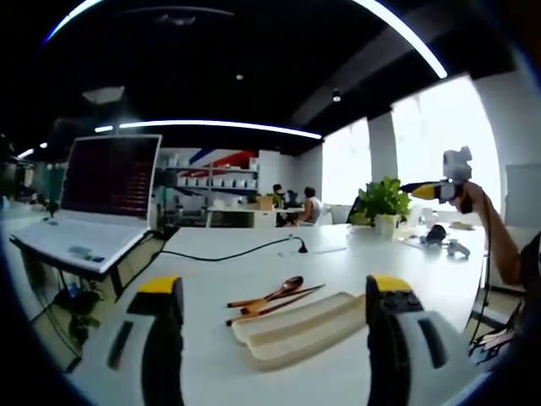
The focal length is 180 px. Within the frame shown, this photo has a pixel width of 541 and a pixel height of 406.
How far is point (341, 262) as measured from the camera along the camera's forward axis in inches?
20.54

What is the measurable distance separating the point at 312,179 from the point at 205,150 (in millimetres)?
3356

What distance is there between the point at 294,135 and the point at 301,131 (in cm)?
88.5

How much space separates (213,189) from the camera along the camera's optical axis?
15.918 feet

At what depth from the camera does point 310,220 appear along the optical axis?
9.823 ft

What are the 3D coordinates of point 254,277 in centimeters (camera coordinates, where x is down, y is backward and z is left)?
(19.3, -41.2, 5.4)

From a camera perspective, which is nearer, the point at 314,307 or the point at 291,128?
the point at 314,307

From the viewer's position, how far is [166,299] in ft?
0.231

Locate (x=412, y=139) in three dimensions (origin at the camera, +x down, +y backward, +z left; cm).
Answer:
(-97.8, -207.1, -220.7)

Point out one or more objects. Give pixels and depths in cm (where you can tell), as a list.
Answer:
- brown wooden spoon (275, 292): 33.0 cm
- potted plant (380, 204): 92.8 cm
- white table (211, 271): 42.6 cm
- open laptop (93, 199)
- black cable (228, 258)
- pale wooden cutlery case (296, 328): 20.8 cm

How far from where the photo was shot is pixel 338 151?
12.967 ft

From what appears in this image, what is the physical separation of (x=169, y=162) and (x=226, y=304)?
17.164 ft

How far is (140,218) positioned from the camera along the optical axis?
322mm

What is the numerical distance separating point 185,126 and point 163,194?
2150 mm

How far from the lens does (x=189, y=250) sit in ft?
1.869

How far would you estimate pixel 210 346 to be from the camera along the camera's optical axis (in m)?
0.163

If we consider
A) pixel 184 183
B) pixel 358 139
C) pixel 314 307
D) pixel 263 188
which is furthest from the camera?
pixel 263 188

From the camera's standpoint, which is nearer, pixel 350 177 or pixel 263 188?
pixel 350 177
